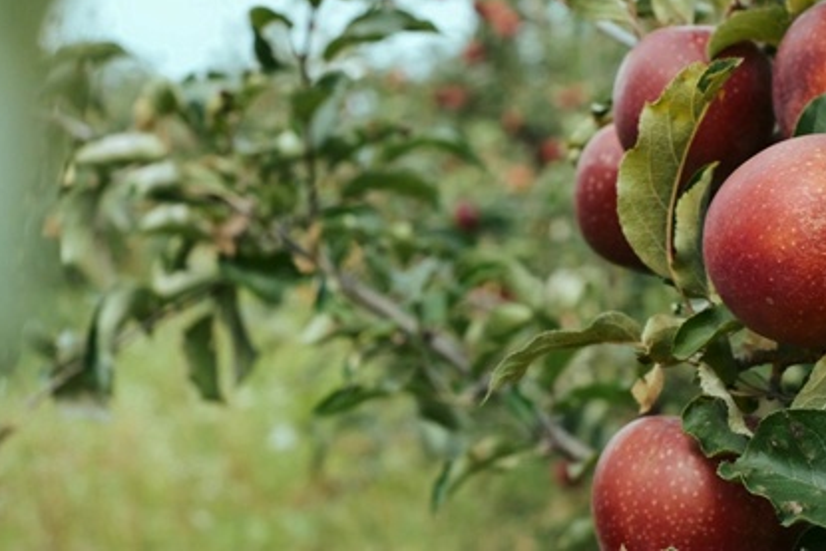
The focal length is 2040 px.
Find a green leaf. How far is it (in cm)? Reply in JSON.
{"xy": [663, 162], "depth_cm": 76.5}
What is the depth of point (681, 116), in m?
0.75
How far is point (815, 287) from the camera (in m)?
0.70
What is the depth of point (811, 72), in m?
0.77
